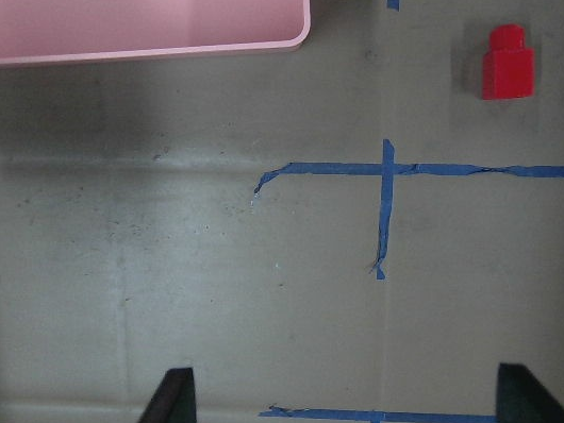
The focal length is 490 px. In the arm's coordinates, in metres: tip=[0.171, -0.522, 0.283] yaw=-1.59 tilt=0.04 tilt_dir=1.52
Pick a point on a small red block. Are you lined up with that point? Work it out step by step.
Small red block: pixel (509, 61)
Going straight down, the gripper lands at: (335, 232)
Gap right in the picture ~ 0.136 m
Gap up in the picture ~ 0.139 m
Picture right, in the arm's axes = (cos(yaw), sin(yaw)) = (cos(-1.59), sin(-1.59)) = (-0.019, -1.000)
Picture up, in the arm's axes = (-sin(yaw), cos(yaw)) = (1.000, -0.019)
Move = gap right * picture right + gap up * picture up = 0.136 * (-0.019, -1.000) + 0.139 * (1.000, -0.019) = (0.136, -0.139) m
Target = tip + move = (0.171, -0.522) + (0.136, -0.139) = (0.307, -0.661) m
Length of the move = sqrt(0.136**2 + (-0.139)**2) = 0.194 m
Lined up (within 0.02 m)? 0.194 >= 0.02, so no
